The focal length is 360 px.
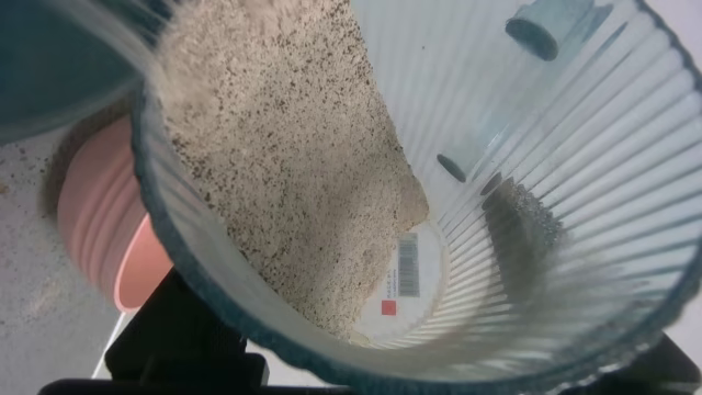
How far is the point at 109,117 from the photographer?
0.22m

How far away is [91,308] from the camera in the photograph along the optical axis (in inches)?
14.16

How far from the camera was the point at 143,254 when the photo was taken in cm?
27.0

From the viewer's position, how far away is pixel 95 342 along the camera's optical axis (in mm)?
418

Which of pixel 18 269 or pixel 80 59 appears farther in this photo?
pixel 18 269

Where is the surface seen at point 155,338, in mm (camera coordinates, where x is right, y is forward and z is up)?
(-39, 71, -28)

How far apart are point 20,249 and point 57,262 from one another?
1.90 inches

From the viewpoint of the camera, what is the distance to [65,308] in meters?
0.31

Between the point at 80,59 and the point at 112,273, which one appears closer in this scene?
the point at 80,59

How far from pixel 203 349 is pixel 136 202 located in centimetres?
13.5

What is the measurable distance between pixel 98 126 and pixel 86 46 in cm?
14.5

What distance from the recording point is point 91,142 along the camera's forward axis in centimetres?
20.3

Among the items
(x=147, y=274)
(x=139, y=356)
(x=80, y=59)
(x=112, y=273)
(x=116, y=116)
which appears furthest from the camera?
(x=147, y=274)

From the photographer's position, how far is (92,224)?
0.18 m

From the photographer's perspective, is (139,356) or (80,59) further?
(80,59)

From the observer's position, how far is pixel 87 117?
20.9 cm

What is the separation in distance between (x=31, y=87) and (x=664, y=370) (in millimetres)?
152

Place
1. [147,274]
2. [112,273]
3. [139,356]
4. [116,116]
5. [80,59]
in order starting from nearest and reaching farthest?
1. [139,356]
2. [80,59]
3. [112,273]
4. [116,116]
5. [147,274]

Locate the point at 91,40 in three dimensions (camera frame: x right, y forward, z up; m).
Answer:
(-0.073, 0.100, 0.046)

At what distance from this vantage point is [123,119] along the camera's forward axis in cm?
21.3

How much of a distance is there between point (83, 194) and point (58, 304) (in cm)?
18.2

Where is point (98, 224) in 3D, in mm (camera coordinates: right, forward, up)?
(-126, 178, -12)

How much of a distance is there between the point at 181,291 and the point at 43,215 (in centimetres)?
21.2
